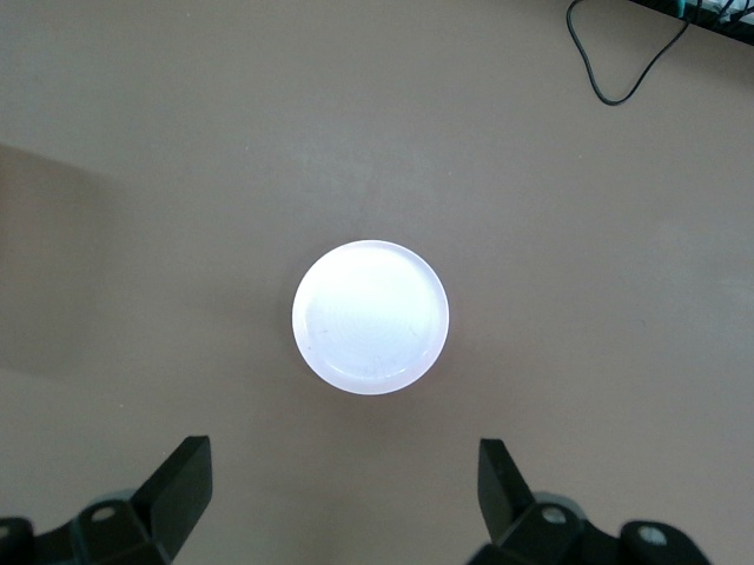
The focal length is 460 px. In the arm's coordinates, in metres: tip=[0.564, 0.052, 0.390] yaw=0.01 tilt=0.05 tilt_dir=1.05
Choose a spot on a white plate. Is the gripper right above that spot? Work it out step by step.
White plate: at (370, 303)
Going straight down, the gripper lands at: (359, 311)
Gap right in the picture ≈ 0.013 m
Gap up in the picture ≈ 0.010 m
Picture right, in the arm's axes = (cos(yaw), sin(yaw)) = (cos(0.01), sin(0.01)) = (1.000, 0.010)
Picture up, in the arm's axes = (-sin(yaw), cos(yaw)) = (-0.010, 1.000)
Move = gap right · picture right + gap up · picture up = 0.013 · (1.000, 0.010) + 0.010 · (-0.010, 1.000) = (0.013, 0.010) m
Target = tip + move = (0.564, 0.052) + (0.013, 0.010) = (0.577, 0.062) m
Distance to move = √(0.013² + 0.010²) = 0.016 m
Lined up (within 0.02 m)? 0.016 < 0.02, so yes
